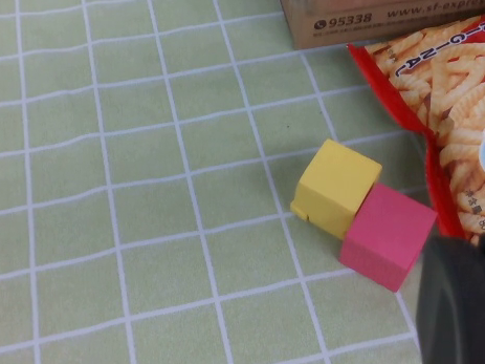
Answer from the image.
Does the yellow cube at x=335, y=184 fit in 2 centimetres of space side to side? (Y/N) N
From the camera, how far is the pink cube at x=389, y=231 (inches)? It's roughly 12.8 inches from the lens.
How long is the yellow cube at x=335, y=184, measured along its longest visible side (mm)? Roughly 49 millimetres.
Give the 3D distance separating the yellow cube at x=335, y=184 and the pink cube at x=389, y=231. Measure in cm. Looks like 3.7 centimetres.
